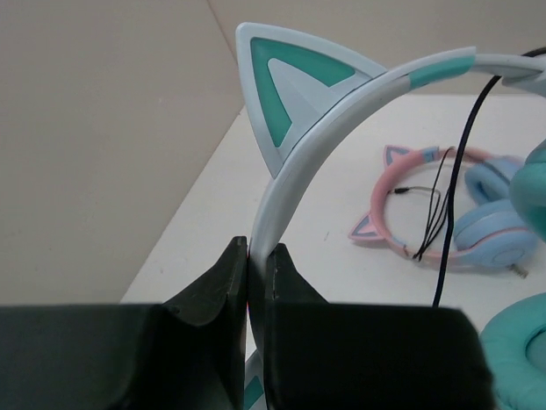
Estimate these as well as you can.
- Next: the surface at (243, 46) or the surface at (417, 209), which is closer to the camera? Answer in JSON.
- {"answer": "surface at (243, 46)"}
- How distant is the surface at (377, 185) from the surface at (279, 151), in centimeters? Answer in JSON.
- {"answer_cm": 41.1}
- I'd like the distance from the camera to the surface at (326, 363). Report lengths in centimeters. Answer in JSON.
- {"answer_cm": 3.0}
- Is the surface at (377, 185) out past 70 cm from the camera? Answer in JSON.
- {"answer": false}
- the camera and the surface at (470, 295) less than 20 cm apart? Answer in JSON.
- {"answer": false}
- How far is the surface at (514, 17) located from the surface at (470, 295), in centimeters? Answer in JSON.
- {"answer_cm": 37.8}
